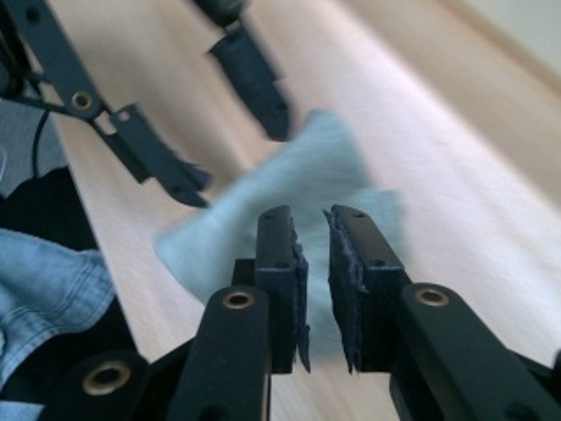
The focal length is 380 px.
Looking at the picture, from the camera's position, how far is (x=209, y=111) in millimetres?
204

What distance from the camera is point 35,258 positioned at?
29.1 cm

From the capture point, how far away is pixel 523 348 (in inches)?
5.42

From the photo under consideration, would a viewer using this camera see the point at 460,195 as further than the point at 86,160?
No

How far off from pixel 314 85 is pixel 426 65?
0.057m

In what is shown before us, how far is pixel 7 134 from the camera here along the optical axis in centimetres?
102.3

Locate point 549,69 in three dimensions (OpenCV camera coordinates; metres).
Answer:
(0.123, -0.065, 0.173)

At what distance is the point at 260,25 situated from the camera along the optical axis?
8.75 inches

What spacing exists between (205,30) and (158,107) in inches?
2.32

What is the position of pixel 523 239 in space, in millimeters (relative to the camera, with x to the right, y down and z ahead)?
(97, 12, 152)

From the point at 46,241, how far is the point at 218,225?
0.257 metres

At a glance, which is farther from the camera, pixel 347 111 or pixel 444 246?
pixel 347 111

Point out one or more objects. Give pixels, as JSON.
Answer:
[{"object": "blurred cloth", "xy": [302, 192]}]

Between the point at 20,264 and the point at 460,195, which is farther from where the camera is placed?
the point at 20,264

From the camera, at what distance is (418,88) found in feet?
0.615

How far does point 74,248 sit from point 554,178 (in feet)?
1.025

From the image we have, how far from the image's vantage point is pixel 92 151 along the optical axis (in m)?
0.207

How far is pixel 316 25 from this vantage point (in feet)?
0.705
